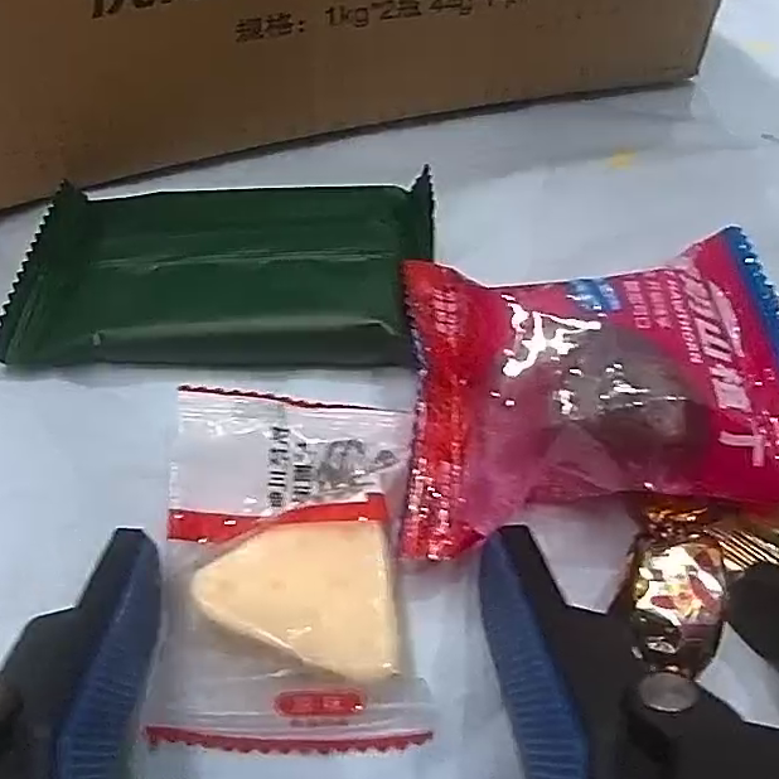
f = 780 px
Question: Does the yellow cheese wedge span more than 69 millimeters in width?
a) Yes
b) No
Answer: b

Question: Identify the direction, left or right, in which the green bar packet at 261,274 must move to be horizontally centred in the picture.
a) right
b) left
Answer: a

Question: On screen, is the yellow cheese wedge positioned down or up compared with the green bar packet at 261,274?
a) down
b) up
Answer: a

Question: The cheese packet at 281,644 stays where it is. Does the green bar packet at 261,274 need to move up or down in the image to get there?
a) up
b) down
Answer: b

